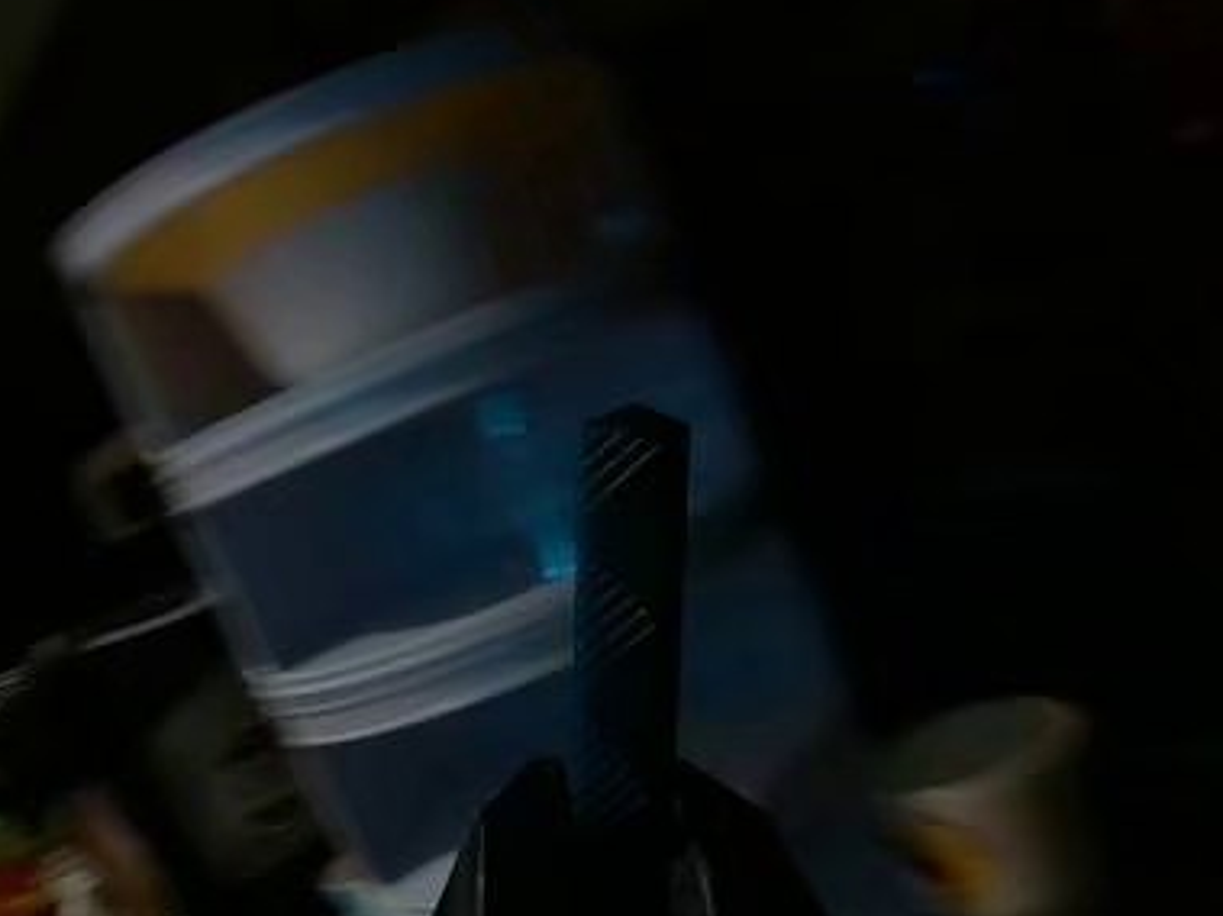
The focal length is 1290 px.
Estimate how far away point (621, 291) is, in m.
0.490
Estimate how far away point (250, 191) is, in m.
0.457
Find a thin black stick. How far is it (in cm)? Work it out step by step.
Location: (624, 604)
Endpoints: (618, 825), (637, 406)
Apparent size = √((637 - 618)² + (825 - 406)²) = 419 px
Physical size ≈ 3.1 cm
Depth = focal length · physical size / apparent size = 1290 · 3.1 / 419 = 9.5 cm
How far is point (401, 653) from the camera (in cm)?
48.1
